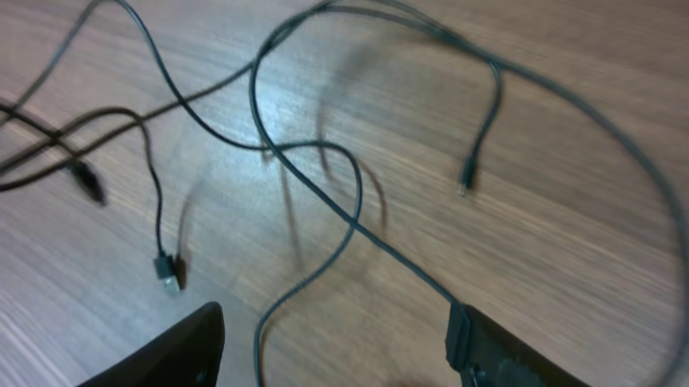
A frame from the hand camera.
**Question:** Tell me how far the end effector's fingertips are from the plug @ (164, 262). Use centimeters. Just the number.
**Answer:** 21.9

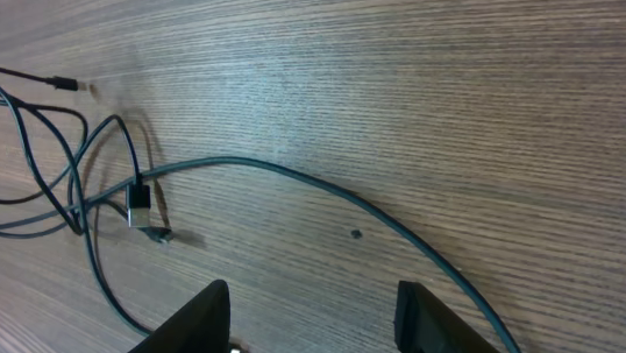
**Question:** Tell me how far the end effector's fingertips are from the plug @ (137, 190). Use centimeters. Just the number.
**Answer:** 19.7

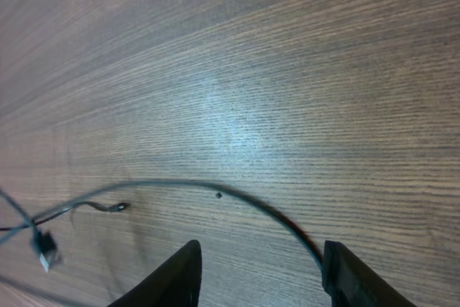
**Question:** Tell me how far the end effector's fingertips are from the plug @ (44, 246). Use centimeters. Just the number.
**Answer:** 40.4

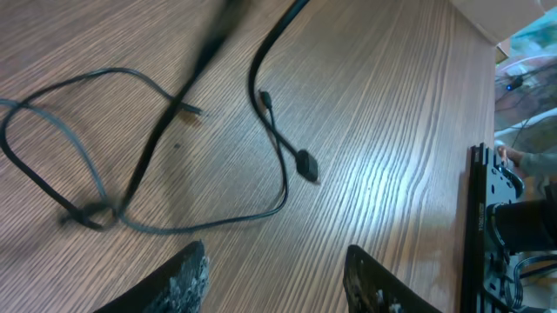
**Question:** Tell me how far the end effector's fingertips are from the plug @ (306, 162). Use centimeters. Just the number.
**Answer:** 22.1

